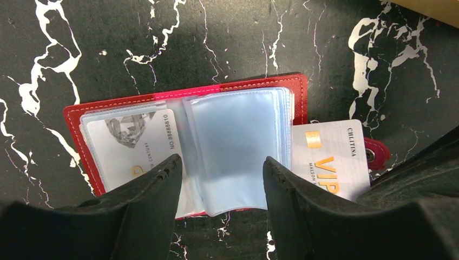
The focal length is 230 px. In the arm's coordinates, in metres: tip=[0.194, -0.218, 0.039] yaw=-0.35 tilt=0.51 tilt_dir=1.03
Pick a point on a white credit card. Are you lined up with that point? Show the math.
White credit card: at (329, 160)
Where the gripper would land: (219, 150)
Error right in the image ≈ 0.068 m
Error up in the image ≈ 0.000 m
Image right, in the arm's axes = (cos(yaw), sin(yaw)) = (cos(-0.35), sin(-0.35)) = (0.939, -0.343)
Image up, in the arm's axes = (-sin(yaw), cos(yaw)) = (0.343, 0.939)
Move = error right * image right + error up * image up = 0.068 * (0.939, -0.343) + 0.000 * (0.343, 0.939) = (0.064, -0.023) m
Goal = tip + move = (0.194, -0.218) + (0.064, -0.023) = (0.258, -0.241) m
Length of the move = sqrt(0.064^2 + (-0.023)^2) = 0.068 m
Lined up (within 0.02 m)? 0.068 >= 0.02, so no
